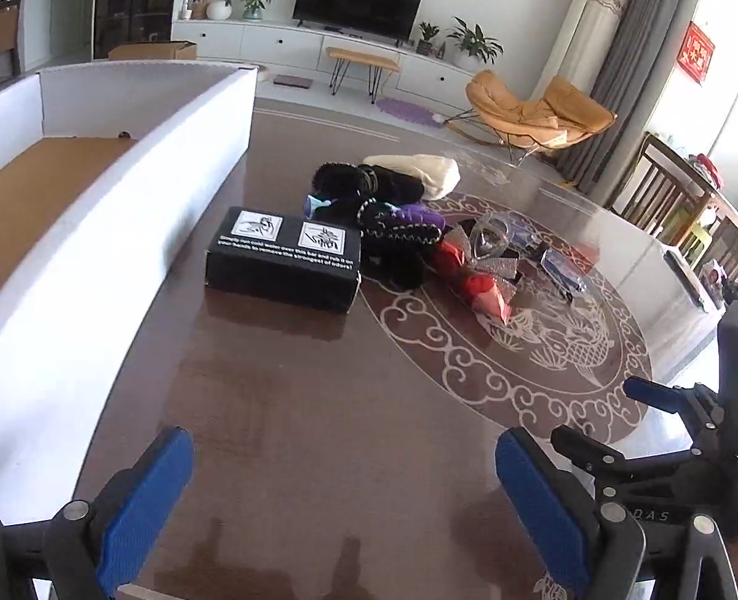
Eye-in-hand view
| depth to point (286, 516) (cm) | 16.0 |
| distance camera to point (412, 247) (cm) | 28.3 |
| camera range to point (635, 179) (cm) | 202.8 |
